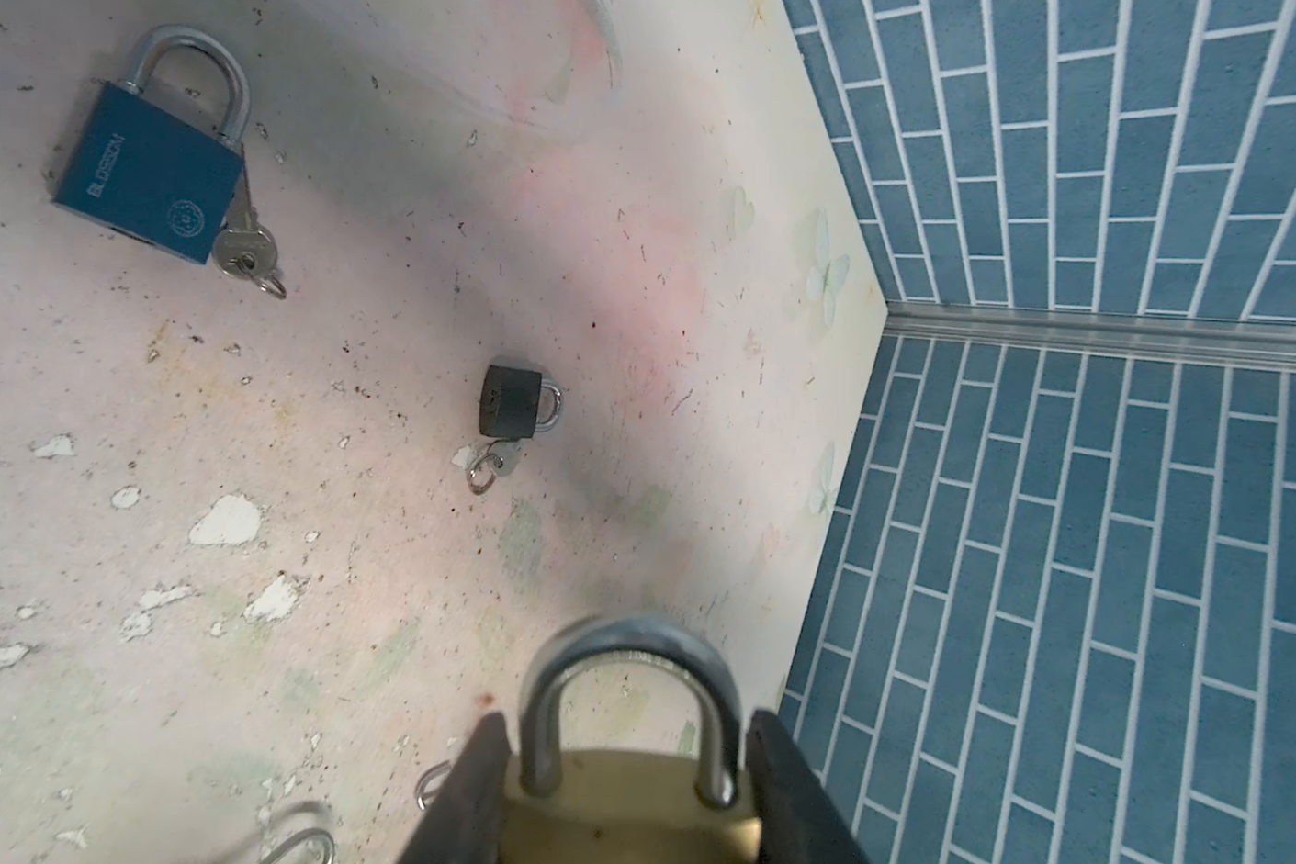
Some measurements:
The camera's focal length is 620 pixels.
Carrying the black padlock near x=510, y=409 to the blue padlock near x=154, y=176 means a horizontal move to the left in the frame.
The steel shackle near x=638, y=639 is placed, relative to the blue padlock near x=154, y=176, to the right in this shot.
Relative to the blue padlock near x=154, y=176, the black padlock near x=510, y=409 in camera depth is farther.
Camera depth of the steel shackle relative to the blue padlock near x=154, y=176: closer.
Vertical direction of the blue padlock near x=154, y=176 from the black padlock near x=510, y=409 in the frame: up
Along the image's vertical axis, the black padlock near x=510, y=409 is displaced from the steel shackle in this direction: up.
